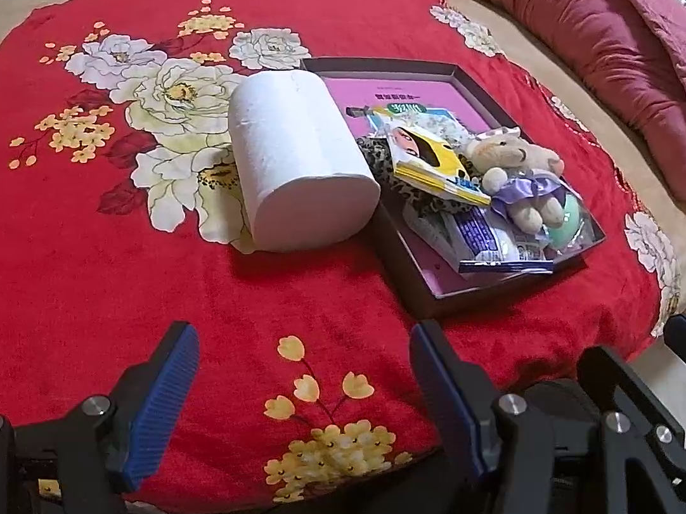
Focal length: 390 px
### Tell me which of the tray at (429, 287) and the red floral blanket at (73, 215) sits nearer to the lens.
The tray.

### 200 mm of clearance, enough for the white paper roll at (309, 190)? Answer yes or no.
Yes.

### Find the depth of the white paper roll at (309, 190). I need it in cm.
Approximately 24.4 cm.

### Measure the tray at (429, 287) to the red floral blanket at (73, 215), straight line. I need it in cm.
Approximately 27.7 cm.

